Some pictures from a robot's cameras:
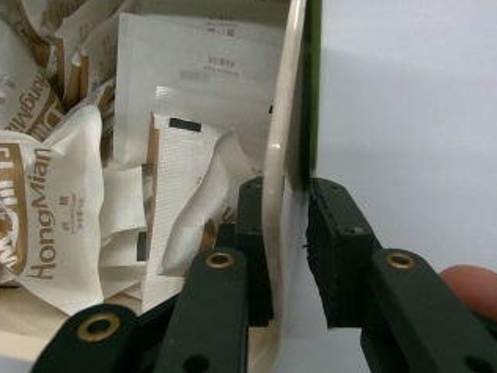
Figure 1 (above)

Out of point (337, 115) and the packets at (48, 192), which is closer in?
The packets at (48, 192)
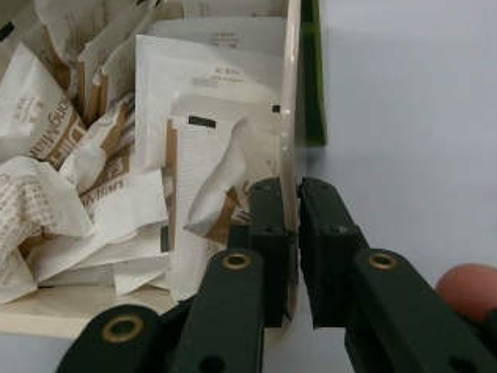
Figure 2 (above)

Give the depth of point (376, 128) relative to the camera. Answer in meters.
About 0.195 metres
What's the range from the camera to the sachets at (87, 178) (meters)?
About 0.124 metres
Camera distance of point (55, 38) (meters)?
About 0.144 metres
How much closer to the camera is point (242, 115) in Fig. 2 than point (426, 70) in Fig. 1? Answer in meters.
0.093 metres
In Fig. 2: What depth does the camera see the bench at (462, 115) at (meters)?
About 0.187 metres
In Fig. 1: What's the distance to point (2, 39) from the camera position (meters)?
About 0.107 metres
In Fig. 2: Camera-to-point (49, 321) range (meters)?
About 0.097 metres
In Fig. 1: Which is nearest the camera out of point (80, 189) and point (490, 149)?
Point (80, 189)
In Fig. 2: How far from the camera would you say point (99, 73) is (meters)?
About 0.151 metres
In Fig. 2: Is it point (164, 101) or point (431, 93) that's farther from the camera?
Point (431, 93)
